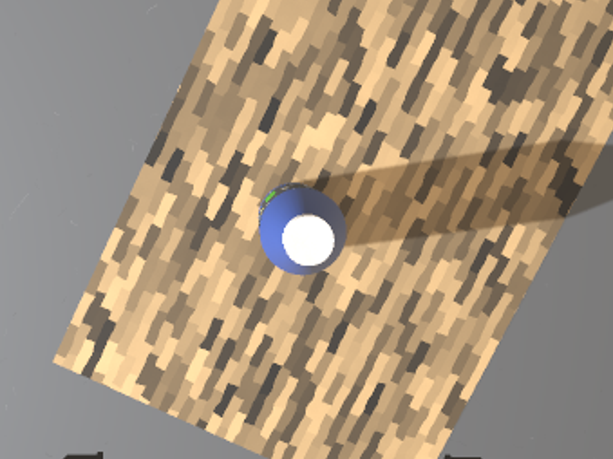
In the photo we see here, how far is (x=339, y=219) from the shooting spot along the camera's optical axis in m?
0.481

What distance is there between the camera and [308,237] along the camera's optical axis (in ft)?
1.447

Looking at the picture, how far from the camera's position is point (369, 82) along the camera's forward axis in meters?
0.590

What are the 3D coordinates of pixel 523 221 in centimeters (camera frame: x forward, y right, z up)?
(61.1, 17.6, 0.6)

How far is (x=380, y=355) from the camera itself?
613 mm

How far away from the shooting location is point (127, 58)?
0.574 metres

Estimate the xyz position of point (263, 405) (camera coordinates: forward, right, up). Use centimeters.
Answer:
(61.0, -3.6, -14.6)

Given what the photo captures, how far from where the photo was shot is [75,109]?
575 millimetres

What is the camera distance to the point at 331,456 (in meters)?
0.619

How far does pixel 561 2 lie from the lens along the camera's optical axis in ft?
1.951

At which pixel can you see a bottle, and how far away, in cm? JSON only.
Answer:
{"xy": [301, 228], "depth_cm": 44.0}
